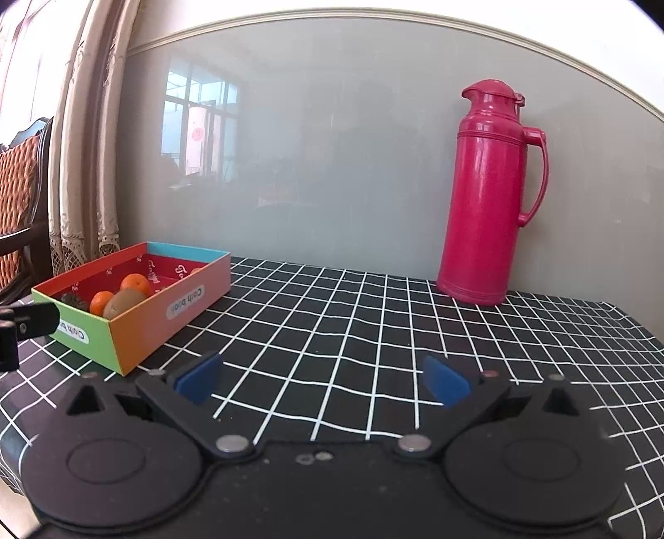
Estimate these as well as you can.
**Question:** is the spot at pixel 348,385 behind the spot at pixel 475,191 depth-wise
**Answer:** No.

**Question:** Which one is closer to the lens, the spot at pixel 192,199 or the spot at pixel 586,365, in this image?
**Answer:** The spot at pixel 586,365.

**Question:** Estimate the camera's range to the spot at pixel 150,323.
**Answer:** 270mm.

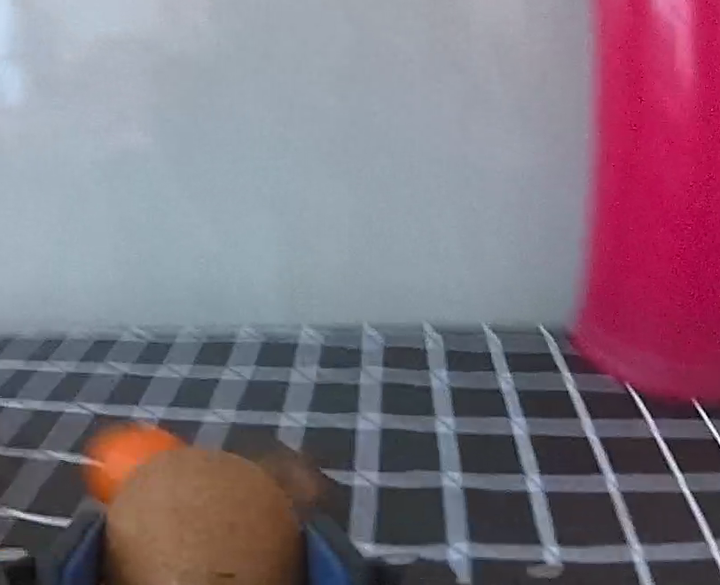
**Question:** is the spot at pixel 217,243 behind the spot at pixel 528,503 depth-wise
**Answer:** Yes.

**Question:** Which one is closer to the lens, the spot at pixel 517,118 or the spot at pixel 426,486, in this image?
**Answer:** The spot at pixel 426,486.

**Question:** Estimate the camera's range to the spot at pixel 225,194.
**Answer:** 444mm.

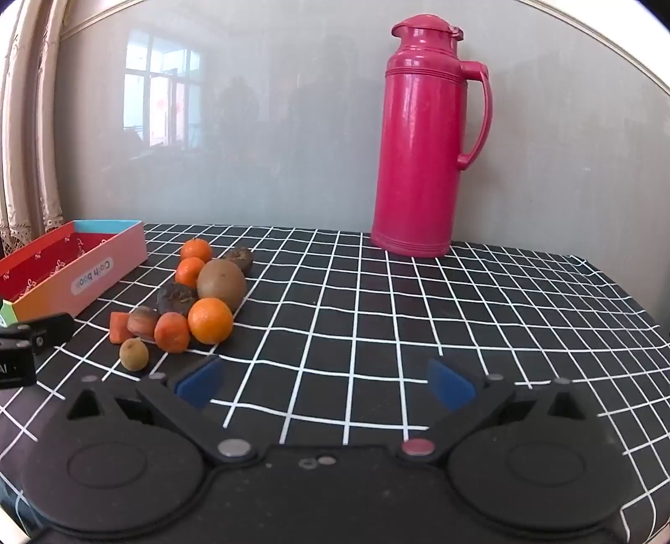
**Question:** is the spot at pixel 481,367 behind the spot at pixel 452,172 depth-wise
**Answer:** No.

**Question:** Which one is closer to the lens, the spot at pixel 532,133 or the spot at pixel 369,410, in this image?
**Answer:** The spot at pixel 369,410.

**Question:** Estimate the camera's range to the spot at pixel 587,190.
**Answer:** 478mm.

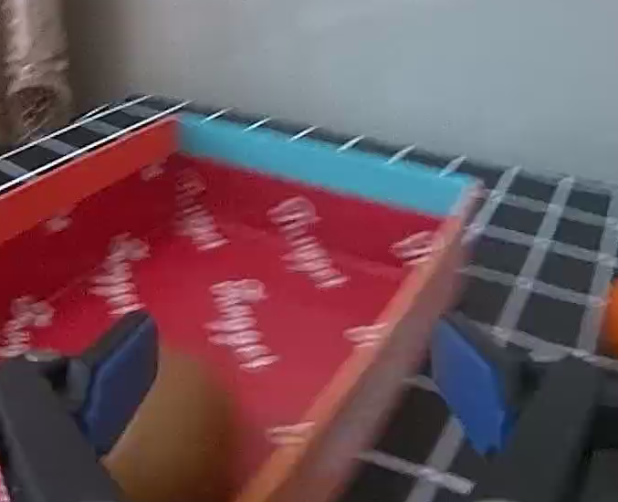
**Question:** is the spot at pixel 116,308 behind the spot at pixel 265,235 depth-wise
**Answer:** No.

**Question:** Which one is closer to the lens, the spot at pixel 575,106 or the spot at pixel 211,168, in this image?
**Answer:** The spot at pixel 211,168.

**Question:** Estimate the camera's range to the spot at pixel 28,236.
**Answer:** 287mm.

